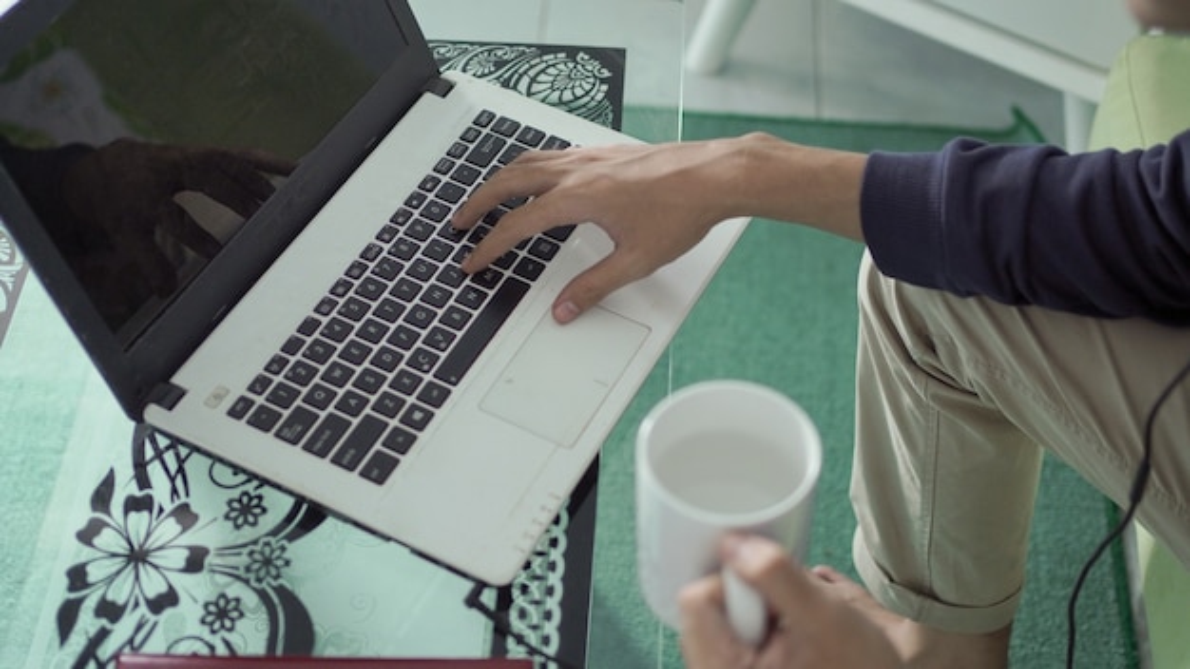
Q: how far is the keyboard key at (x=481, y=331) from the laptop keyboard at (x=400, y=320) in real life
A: about 0.05 m
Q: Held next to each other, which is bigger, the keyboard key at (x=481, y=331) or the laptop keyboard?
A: the laptop keyboard
